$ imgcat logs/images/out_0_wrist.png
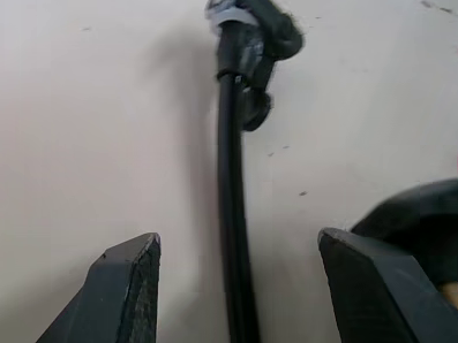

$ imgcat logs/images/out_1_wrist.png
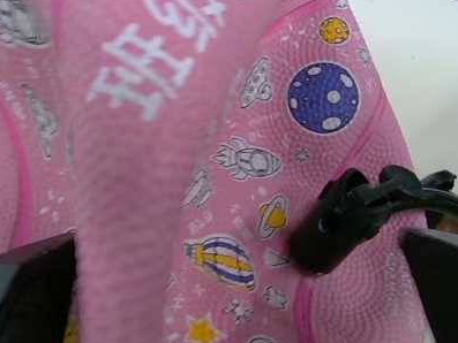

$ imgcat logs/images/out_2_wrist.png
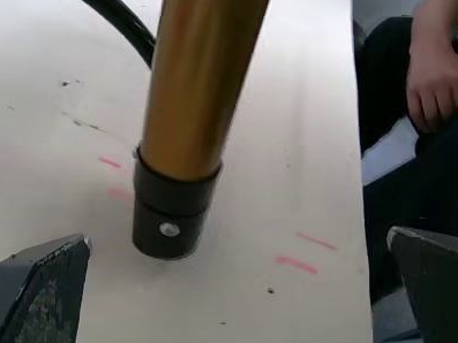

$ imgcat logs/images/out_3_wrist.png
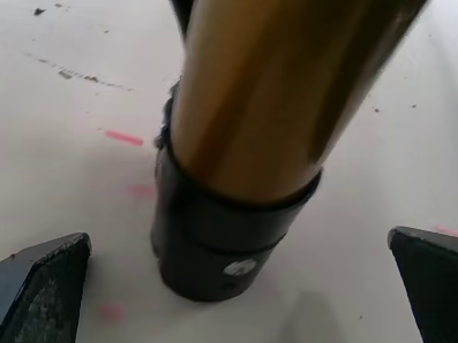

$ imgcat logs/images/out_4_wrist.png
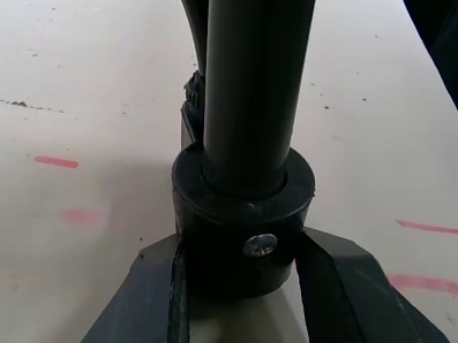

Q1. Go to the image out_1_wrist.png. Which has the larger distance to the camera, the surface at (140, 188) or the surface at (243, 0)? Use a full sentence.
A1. Ranking the surface at (140, 188) and the surface at (243, 0) by depth, the farther comes out as the surface at (243, 0).

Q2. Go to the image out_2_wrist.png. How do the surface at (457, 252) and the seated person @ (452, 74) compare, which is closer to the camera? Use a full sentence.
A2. When the surface at (457, 252) and the seated person @ (452, 74) are compared by distance to the camera, the closer is the surface at (457, 252).

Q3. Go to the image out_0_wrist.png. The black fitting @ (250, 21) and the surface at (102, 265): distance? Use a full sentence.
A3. Going straight from the black fitting @ (250, 21) to the surface at (102, 265) covers 9.1 cm.

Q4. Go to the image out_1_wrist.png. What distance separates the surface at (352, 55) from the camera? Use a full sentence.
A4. The estimated depth of the surface at (352, 55) from the camera is 15.0 cm.

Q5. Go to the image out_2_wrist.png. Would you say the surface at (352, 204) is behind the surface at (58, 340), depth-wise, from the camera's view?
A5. Yep.

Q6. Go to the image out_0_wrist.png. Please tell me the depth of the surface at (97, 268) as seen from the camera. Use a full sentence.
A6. The surface at (97, 268) is at a depth of 7.4 cm.

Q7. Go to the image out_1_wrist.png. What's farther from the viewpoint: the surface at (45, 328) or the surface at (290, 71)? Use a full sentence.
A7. As for the surface at (45, 328) and the surface at (290, 71), the farther away is the surface at (290, 71).

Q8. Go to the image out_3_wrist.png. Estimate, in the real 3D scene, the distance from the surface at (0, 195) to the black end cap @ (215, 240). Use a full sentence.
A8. The vector from the surface at (0, 195) to the black end cap @ (215, 240) has a length of 5.8 cm.

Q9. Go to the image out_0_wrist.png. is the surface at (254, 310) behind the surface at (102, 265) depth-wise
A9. Yep.

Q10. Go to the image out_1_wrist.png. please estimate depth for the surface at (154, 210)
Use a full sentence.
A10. The surface at (154, 210) sits 6.2 cm from the camera.

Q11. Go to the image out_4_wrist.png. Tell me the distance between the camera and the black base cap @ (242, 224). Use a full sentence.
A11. Along the camera's viewing axis, the black base cap @ (242, 224) is 8.0 cm out.

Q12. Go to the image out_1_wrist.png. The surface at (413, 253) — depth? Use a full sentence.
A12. The surface at (413, 253) lies at roughly 9.9 cm from the camera.

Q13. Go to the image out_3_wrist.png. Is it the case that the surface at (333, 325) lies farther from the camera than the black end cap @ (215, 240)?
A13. Yep.

